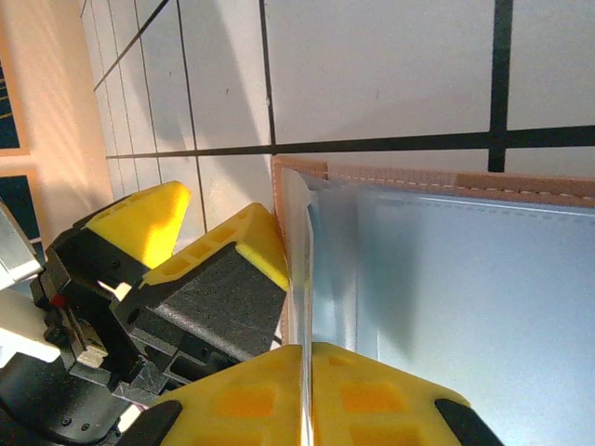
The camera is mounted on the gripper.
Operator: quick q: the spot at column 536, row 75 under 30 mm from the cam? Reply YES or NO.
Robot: NO
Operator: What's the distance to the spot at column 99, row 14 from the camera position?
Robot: 415 mm
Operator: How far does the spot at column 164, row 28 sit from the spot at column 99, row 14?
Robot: 234 mm
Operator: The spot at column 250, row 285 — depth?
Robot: 144 mm
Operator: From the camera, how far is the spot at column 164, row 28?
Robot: 253 mm
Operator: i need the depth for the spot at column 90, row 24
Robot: 475 mm
